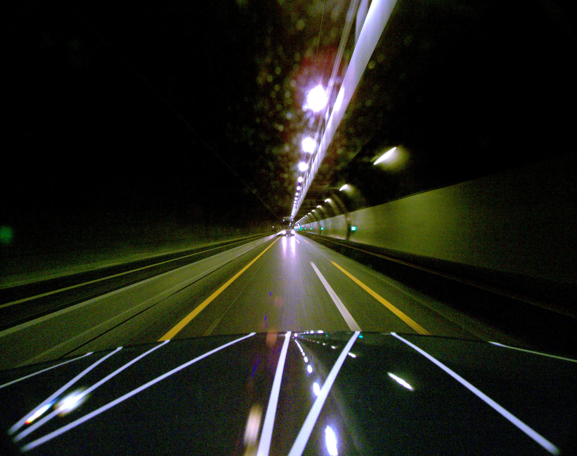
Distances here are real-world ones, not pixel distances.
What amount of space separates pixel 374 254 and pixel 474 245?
4772 millimetres

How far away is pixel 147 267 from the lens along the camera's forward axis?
9.65m

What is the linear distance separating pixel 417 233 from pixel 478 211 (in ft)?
11.7

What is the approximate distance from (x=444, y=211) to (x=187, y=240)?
20302mm

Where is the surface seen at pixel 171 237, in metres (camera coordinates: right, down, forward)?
(-10.23, 0.64, 17.59)

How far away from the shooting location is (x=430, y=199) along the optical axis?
29.8 feet

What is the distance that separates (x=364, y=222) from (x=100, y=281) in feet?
55.9

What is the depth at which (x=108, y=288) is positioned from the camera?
6210 millimetres

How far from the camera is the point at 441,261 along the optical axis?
8.48 meters

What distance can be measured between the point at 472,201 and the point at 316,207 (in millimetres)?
29569

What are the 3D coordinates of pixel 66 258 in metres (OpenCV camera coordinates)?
(-10.15, 1.29, 9.22)

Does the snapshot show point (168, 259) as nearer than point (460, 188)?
No

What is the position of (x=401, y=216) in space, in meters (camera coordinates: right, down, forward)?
(6.48, -0.79, 11.71)

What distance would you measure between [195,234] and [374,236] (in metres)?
18.0

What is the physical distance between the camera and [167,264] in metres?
10.2

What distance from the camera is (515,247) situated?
5.80 m

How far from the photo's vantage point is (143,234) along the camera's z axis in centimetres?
1420

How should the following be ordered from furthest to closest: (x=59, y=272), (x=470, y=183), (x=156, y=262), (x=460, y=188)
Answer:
(x=156, y=262)
(x=59, y=272)
(x=460, y=188)
(x=470, y=183)

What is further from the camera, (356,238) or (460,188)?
(356,238)

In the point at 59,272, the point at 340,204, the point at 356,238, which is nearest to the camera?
the point at 59,272

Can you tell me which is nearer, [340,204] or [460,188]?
[460,188]

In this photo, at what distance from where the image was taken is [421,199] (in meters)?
9.64

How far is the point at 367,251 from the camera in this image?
502 inches
